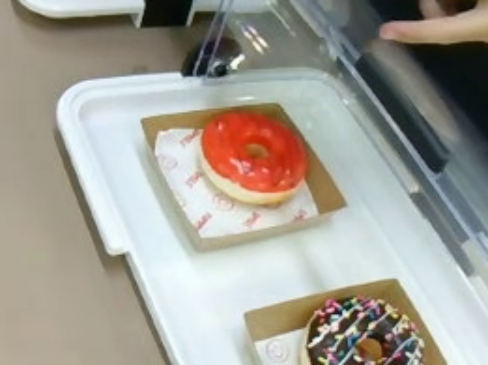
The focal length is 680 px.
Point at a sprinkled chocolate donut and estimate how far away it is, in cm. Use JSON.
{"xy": [365, 350], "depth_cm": 47.4}
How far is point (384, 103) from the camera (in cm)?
39.9
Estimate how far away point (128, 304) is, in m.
0.487
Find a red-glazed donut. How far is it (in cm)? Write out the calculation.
Position in the image: (253, 158)
Opposite edges: (201, 149), (306, 167)
Apparent size = √((306 − 201)² + (167 − 149)²) = 107 px
Actual size ≈ 9.1 cm
Depth = focal length × actual size ÷ apparent size = 680 × 9.1 ÷ 107 = 57.8 cm
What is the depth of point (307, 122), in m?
0.651
